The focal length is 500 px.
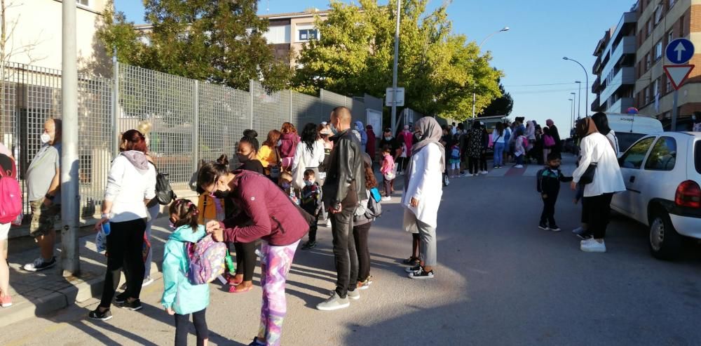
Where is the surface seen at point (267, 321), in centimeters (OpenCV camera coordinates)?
(-63, 112, 377)

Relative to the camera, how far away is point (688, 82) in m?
28.6

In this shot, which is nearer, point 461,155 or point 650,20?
point 461,155

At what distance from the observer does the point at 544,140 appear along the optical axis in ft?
54.0

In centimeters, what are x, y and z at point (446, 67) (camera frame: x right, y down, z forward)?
(505, -551, 2622)

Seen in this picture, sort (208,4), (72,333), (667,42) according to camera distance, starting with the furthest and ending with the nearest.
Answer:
1. (667,42)
2. (208,4)
3. (72,333)

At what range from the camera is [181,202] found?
11.7ft

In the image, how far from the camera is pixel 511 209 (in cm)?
969

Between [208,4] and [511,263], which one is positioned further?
[208,4]

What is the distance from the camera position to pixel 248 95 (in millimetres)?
11922

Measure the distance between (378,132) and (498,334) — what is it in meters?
18.9

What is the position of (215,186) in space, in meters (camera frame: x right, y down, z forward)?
(-0.99, 0.10, 3.66)

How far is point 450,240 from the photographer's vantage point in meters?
7.44

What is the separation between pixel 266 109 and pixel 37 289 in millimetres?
8136

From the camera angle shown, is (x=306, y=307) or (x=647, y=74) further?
(x=647, y=74)

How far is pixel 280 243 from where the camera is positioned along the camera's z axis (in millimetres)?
3756

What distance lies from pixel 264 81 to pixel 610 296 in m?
12.4

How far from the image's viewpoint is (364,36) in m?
25.9

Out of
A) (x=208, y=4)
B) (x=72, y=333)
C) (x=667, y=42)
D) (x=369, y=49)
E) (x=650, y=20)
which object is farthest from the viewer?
(x=650, y=20)

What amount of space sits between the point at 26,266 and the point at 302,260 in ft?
10.6

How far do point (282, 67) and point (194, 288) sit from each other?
1304 centimetres

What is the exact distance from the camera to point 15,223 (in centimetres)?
496

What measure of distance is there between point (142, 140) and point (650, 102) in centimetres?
4285
